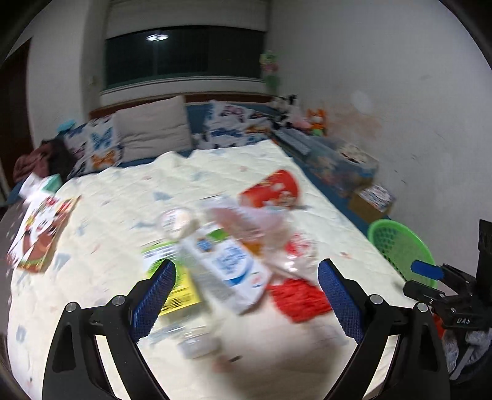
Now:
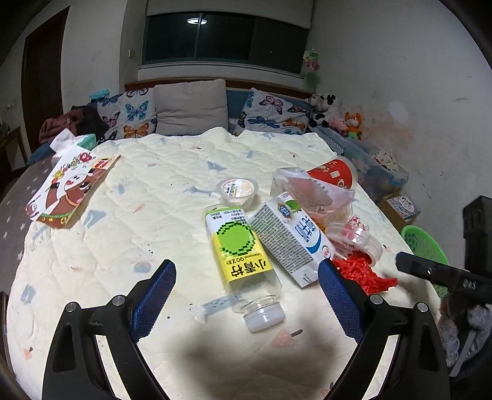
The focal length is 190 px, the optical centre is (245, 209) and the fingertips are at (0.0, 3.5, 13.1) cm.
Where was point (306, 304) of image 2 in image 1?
[244, 331]
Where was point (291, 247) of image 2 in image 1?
[214, 280]
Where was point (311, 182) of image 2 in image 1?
[231, 211]
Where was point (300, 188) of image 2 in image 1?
[223, 216]
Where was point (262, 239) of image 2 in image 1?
[193, 271]
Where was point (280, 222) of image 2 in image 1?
[198, 258]
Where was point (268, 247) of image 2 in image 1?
[197, 280]
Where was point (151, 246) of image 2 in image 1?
[106, 284]
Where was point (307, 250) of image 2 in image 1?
[226, 282]
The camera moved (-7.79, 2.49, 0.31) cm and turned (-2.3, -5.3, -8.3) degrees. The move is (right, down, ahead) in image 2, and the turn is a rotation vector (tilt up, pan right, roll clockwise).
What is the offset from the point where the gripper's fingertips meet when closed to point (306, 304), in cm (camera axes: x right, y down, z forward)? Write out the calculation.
Same point in image 1: (244, 331)
Lens distortion: too large to triangulate
Estimated depth ≈ 20.5 cm
Right of the camera ≈ 7.6 cm
Down from the camera ≈ 11.8 cm
From the fingertips = (right, down, depth) − fingertips = (7.6, 11.8, 20.5) − (0.0, 3.5, 13.1) = (7.6, 8.3, 7.4) cm
Would closing now pinch that exact spot? no
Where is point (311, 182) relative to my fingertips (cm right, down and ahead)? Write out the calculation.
Same point in image 1: (231, 211)
Lens distortion: small
Without the rotation = (231, 211) rotated by (2.3, 5.3, 8.3) degrees = (249, 203)
Disparity in x = 249 − 311 = -62 px
Pixels from centre = 249 − 245 = 4 px
Depth = (focal length × move right − pixels from centre × move ahead) / disparity = (190 × (-7.79) − 4 × 0.31) / (-62) = (-1480.1 − 1.24) / (-62) = -1481.34 / (-62) = 23.9 cm
Right of the camera ≈ 8.7 cm
Down from the camera ≈ -3.6 cm
From the fingertips = (right, down, depth) − fingertips = (8.7, -3.6, 23.9) − (0.0, 3.5, 13.1) = (8.7, -7.1, 10.8) cm
Would closing now pinch that exact spot? no
